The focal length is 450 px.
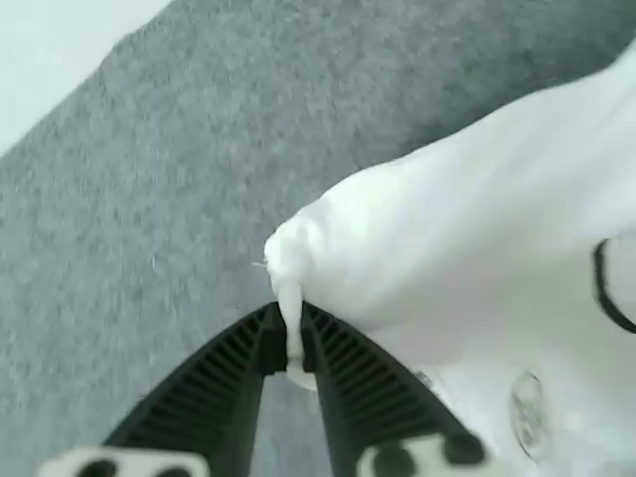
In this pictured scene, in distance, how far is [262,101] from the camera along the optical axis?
29.4 centimetres

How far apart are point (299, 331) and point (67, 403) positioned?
272 millimetres

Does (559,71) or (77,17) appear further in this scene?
(77,17)

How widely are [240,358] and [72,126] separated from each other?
0.34 metres

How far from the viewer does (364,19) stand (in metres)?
0.28

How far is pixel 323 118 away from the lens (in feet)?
0.90

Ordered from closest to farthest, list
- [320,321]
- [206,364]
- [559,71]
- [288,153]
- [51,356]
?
[206,364]
[320,321]
[559,71]
[288,153]
[51,356]

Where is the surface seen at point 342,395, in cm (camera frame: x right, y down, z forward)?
(0.6, 3.3, 9.5)

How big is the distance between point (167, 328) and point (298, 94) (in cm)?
17.2

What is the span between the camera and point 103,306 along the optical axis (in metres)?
0.32

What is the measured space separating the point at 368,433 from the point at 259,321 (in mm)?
49

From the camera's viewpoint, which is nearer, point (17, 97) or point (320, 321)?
point (320, 321)

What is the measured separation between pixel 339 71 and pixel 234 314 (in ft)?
0.53

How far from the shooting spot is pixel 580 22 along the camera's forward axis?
0.23 meters

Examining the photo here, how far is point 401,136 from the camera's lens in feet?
0.83

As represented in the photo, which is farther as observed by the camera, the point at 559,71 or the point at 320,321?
the point at 559,71

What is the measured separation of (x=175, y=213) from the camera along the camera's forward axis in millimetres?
307

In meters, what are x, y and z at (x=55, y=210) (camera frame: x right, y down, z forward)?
(-0.207, -0.023, 0.357)

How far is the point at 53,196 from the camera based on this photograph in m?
0.36

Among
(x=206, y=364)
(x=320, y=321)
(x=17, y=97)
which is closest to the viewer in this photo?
(x=206, y=364)

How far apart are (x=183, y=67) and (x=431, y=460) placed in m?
0.32

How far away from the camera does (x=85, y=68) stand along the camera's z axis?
364mm

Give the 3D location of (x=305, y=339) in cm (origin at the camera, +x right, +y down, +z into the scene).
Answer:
(-0.3, 2.7, 12.1)
